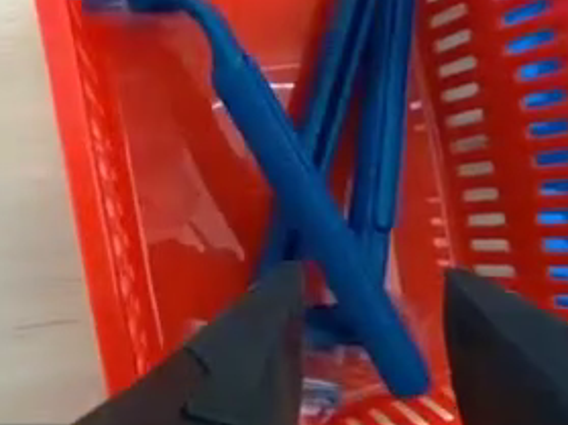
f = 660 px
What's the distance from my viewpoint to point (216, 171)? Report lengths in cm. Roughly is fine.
17 centimeters.
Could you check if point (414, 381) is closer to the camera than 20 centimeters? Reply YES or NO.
YES.
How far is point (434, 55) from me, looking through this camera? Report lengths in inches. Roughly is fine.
7 inches.
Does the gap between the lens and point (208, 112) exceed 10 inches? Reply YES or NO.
NO.
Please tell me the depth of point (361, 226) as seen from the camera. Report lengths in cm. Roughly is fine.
16 centimeters.
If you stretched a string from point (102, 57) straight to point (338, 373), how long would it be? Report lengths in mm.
98 millimeters.
